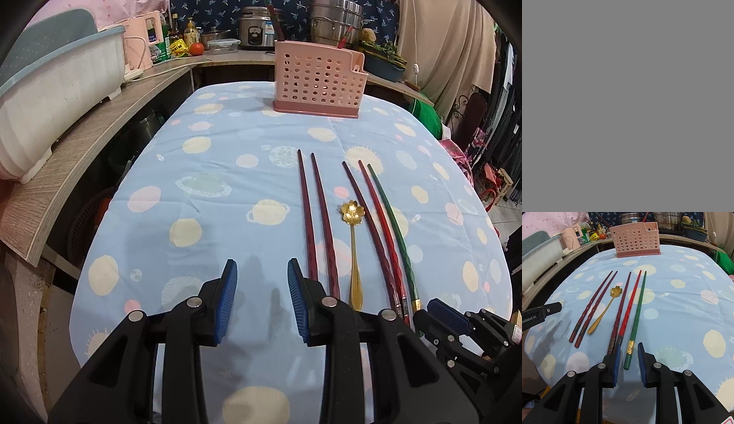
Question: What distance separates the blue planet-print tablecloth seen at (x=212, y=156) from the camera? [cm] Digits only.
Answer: 26.7

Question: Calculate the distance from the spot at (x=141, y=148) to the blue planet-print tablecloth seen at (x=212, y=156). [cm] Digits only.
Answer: 41.3

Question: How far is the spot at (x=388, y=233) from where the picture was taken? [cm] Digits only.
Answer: 18.9

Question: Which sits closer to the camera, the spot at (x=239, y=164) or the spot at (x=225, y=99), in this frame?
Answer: spot at (x=239, y=164)

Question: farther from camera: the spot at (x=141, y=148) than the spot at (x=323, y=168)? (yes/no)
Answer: yes

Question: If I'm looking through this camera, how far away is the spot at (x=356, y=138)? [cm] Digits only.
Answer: 30.4

